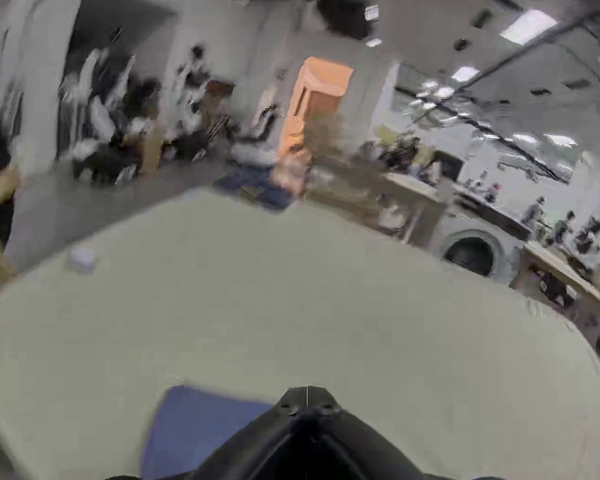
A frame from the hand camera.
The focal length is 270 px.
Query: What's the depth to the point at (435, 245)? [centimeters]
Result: Roughly 144 cm from the viewpoint.
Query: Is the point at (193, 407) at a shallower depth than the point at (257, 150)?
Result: yes
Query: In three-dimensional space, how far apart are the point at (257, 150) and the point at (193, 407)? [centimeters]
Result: Approximately 376 cm.
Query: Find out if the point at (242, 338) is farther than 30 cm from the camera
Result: yes
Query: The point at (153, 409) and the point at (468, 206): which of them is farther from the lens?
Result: The more distant is the point at (468, 206).
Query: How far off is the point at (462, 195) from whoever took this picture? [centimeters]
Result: It's roughly 130 cm from the lens.
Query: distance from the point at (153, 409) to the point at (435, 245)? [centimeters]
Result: Roughly 155 cm in a straight line.
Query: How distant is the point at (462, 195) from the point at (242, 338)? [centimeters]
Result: Just about 141 cm.
